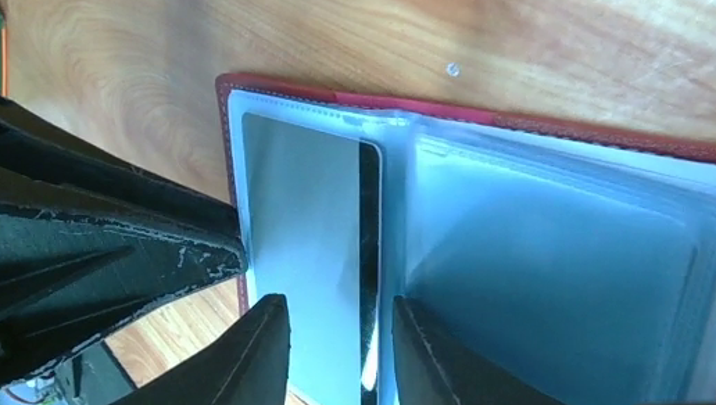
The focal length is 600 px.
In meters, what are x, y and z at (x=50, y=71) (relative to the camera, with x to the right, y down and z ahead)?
(-0.158, -0.067, 0.305)

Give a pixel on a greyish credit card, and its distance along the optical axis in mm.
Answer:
[300,240], 168 mm

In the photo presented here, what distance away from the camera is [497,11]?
118 millimetres

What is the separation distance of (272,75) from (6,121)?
0.242 ft

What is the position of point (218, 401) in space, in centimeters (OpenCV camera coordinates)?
(-1.9, 2.7, 7.8)

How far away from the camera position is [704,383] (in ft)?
0.327

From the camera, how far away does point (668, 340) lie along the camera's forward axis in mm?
102

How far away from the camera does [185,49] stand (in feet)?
0.675

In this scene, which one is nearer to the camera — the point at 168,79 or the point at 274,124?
the point at 274,124

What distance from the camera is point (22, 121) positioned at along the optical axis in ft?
0.545

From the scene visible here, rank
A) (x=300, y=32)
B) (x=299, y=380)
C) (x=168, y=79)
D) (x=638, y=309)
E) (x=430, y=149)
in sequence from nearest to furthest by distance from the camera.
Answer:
(x=638, y=309), (x=430, y=149), (x=300, y=32), (x=299, y=380), (x=168, y=79)

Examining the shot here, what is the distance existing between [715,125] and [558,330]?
4.6cm

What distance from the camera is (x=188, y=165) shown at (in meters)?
0.224

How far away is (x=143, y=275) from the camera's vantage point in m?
0.173

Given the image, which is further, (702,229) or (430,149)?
(430,149)

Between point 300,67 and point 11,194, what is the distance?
0.080m

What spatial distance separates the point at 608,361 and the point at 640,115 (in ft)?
0.147

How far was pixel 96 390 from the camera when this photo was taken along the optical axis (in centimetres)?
38.0
